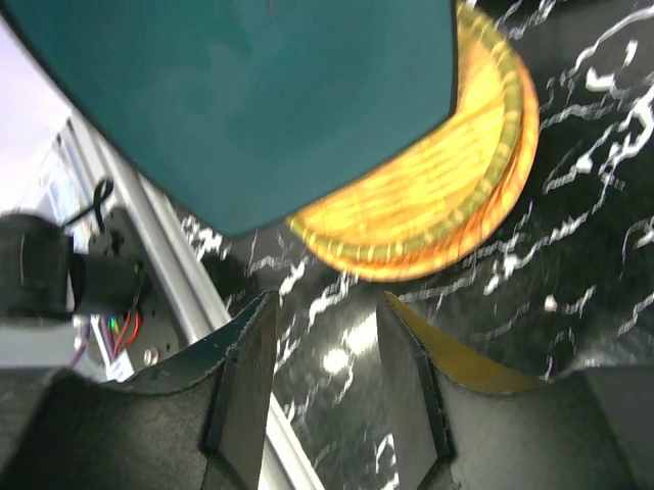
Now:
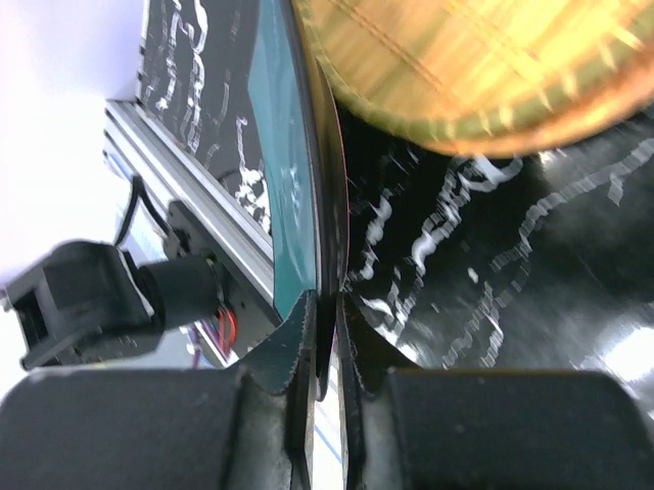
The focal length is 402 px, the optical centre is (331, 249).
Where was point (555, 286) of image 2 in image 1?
hidden
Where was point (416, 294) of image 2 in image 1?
[302, 339]
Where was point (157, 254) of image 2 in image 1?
[80, 246]
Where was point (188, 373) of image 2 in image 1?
on the gripper
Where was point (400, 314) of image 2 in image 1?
[286, 351]
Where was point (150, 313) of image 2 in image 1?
[71, 294]
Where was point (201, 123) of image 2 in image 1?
hidden
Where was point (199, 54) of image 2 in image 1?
hidden
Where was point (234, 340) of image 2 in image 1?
[131, 342]
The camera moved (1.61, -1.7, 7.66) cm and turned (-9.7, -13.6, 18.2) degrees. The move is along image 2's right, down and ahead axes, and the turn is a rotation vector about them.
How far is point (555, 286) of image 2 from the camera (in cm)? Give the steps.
Match in image 1: hidden, so can't triangulate
Estimated depth ≈ 17.6 cm
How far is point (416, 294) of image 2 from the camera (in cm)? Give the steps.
Match in image 1: (302, 339)
Lens distortion: small
Corrected for the turn = (302, 339) rotated by (9.7, 13.6, -18.2) degrees = (415, 261)
Disparity in y = 261 - 294 = -33 px
Pixels from centre = 261 - 249 = 12 px
Depth = (focal length × move down - pixels from centre × move ahead) / disparity = (402 × (-1.7) - 12 × 7.66) / (-33) = (-683.4 - 91.92) / (-33) = -775.32 / (-33) = 23.5 cm
